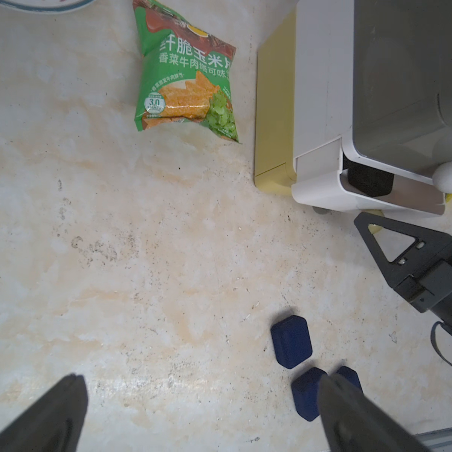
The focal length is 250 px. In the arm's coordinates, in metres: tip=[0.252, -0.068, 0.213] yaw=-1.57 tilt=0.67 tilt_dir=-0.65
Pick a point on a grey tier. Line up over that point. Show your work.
Grey tier: at (403, 78)
Where the gripper would land: (114, 297)
Gap right in the image ≈ 0.187 m
Gap up in the image ≈ 0.173 m
Image right, in the arm's axes = (cos(yaw), sin(yaw)) = (cos(-1.57), sin(-1.57)) = (0.001, -1.000)
Image up, in the arm's axes = (-sin(yaw), cos(yaw)) = (1.000, 0.001)
Move = gap right * image right + gap up * image up = 0.187 * (0.001, -1.000) + 0.173 * (1.000, 0.001) = (0.173, -0.187) m
New position = tip + move = (0.252, -0.068) + (0.173, -0.187) = (0.425, -0.255) m
Distance to move = sqrt(0.173^2 + (-0.187)^2) = 0.255 m
Lined up already (within 0.02 m)? 0.255 >= 0.02, so no
